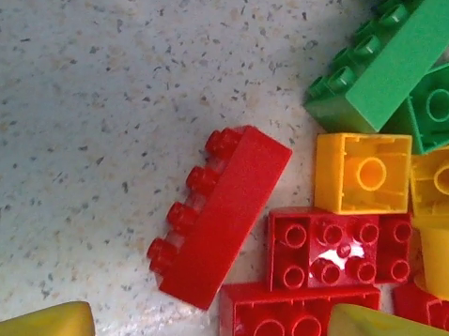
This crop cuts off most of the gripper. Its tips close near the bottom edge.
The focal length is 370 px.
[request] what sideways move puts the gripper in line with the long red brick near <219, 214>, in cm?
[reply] right 0.3 cm
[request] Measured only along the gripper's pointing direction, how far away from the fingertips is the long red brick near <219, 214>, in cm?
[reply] 3.9 cm
